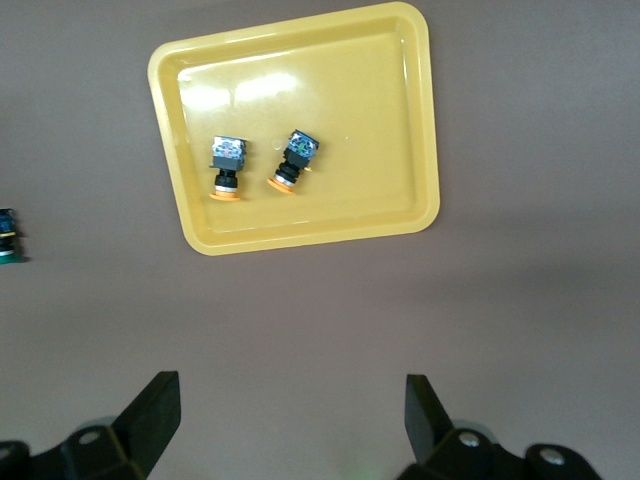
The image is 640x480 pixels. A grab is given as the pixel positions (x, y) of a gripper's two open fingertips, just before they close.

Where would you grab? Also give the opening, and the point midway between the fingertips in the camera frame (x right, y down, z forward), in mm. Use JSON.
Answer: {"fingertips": [[276, 151], [313, 173]], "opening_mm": 55, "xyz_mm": [-35, -102, 499]}

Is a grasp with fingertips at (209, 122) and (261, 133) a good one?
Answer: No

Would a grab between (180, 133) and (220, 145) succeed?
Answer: No

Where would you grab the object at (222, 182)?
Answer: [[205, 163], [255, 173]]

